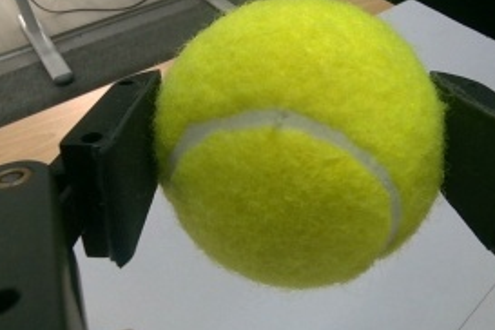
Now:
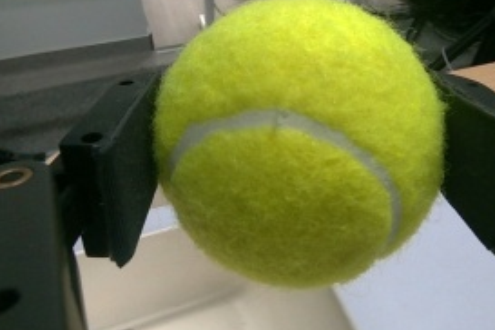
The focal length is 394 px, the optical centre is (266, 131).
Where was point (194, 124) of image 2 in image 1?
moved
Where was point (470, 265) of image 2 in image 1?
hidden
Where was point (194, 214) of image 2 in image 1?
on the gripper
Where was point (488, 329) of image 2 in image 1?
[262, 329]
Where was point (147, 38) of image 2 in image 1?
out of view
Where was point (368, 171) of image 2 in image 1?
moved
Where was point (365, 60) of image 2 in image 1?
moved
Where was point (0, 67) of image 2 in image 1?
out of view
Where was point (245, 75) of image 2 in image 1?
moved
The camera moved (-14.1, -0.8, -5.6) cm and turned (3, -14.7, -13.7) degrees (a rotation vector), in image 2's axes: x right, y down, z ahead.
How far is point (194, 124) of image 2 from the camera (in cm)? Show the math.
Match in image 1: it moved, so can't triangulate
Depth ≈ 8.5 cm
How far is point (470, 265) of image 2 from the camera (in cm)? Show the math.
Match in image 1: hidden, so can't triangulate
Depth ≈ 33.6 cm
